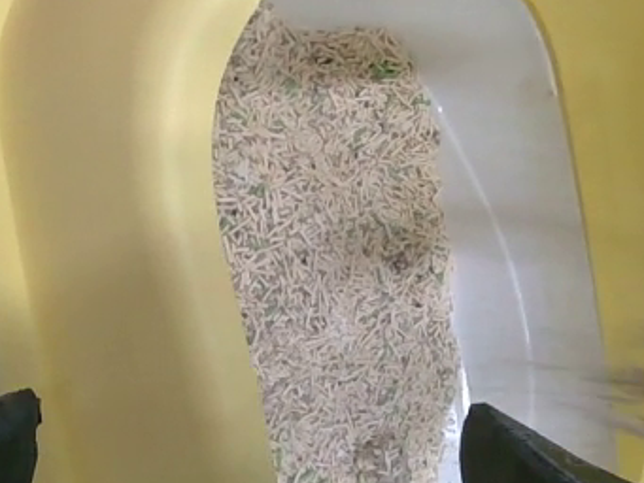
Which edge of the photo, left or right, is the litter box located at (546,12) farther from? Left.
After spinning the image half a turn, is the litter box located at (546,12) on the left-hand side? Yes.
